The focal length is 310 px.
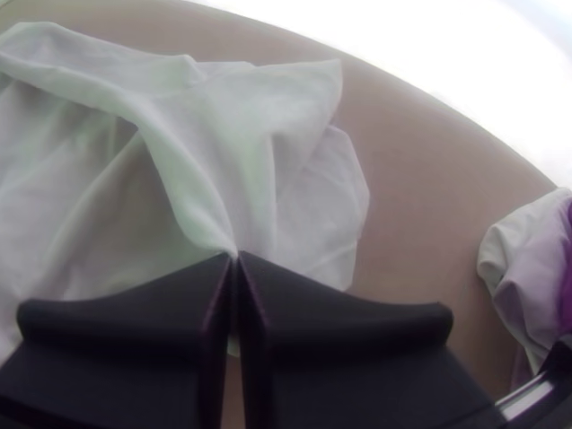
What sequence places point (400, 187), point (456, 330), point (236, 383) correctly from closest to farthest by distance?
point (236, 383), point (456, 330), point (400, 187)

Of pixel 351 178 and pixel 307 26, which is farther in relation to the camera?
pixel 307 26

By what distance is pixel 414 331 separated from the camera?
4.2 cm

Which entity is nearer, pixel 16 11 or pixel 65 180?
pixel 65 180

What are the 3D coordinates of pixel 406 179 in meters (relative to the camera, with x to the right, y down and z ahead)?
(0.110, -0.029, 0.264)

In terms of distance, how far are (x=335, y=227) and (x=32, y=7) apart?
66.1 centimetres

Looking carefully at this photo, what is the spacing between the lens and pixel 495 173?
0.295 metres

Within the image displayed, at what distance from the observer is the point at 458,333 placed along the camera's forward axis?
0.205 meters

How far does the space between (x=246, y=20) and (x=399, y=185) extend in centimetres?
29.3

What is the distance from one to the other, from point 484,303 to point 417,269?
0.080 meters

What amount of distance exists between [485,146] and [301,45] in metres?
0.260

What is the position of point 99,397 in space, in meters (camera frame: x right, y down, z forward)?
(-0.023, 0.025, 0.030)

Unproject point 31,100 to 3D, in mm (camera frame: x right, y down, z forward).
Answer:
(-264, -114, 226)

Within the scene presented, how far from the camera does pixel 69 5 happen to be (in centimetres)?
34.1

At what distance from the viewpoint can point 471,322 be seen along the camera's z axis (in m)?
0.210

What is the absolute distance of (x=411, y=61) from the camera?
1.684ft

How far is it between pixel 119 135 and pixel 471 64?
22.95 inches

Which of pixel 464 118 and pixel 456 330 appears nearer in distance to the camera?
pixel 456 330

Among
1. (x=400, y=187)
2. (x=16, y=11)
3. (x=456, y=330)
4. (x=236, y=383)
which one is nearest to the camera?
(x=236, y=383)

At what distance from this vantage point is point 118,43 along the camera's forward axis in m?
0.296

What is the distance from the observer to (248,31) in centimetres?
33.7

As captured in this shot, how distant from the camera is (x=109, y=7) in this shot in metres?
0.339

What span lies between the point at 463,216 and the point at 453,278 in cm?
6.4
